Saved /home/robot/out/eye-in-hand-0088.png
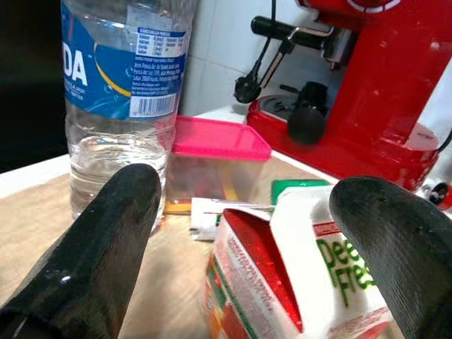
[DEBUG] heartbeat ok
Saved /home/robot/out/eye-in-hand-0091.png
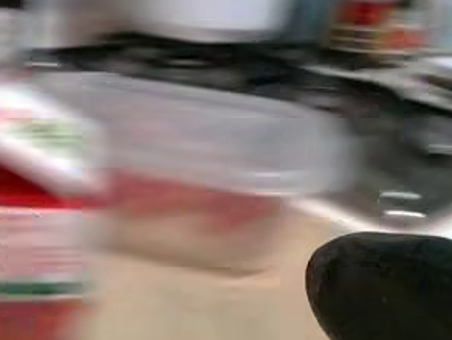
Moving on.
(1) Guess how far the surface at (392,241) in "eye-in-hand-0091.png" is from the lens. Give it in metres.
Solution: 0.094 m
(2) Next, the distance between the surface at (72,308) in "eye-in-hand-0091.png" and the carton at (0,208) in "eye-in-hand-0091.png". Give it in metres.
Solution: 0.040 m
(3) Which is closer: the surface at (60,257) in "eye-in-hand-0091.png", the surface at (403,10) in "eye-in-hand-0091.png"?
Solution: the surface at (60,257) in "eye-in-hand-0091.png"
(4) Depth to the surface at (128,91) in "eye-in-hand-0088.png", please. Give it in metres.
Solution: 0.141 m
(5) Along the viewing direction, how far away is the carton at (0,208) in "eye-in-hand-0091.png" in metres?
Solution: 0.175 m
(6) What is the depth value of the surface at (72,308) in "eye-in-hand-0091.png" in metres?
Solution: 0.191 m
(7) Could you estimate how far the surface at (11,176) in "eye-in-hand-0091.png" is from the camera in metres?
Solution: 0.177 m
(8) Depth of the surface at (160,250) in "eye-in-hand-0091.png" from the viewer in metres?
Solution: 0.291 m
